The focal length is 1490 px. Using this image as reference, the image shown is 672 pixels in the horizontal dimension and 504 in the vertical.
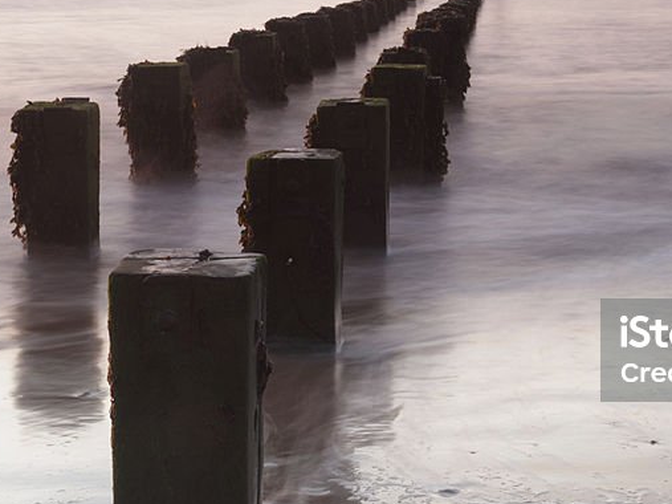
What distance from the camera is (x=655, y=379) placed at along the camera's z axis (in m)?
4.80

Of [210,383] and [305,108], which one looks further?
[305,108]

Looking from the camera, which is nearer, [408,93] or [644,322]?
[644,322]

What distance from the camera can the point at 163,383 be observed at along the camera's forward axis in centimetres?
326

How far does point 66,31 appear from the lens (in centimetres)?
2946

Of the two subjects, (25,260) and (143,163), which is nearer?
(25,260)

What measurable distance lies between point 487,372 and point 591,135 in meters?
8.11

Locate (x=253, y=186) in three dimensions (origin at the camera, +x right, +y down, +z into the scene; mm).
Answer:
(-279, -224, 5118)

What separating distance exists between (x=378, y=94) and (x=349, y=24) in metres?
11.3

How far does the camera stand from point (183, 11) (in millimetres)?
37734

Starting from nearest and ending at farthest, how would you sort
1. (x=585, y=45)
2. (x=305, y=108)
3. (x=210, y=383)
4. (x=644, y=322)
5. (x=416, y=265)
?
1. (x=210, y=383)
2. (x=644, y=322)
3. (x=416, y=265)
4. (x=305, y=108)
5. (x=585, y=45)

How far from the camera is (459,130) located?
507 inches

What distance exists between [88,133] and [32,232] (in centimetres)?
62

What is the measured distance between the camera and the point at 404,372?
5048 mm

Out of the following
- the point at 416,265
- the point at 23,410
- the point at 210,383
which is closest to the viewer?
the point at 210,383

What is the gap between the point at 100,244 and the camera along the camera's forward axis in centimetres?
722

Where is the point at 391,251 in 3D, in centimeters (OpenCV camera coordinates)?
(27, 0, 722)

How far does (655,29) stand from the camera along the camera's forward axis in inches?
1126

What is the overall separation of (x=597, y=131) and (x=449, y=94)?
72.8 inches

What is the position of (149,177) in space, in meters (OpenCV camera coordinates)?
(-1.16, -0.47, 9.38)

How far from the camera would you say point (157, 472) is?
10.8 feet

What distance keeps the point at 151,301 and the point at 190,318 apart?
90mm

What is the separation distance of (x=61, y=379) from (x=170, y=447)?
5.81 feet
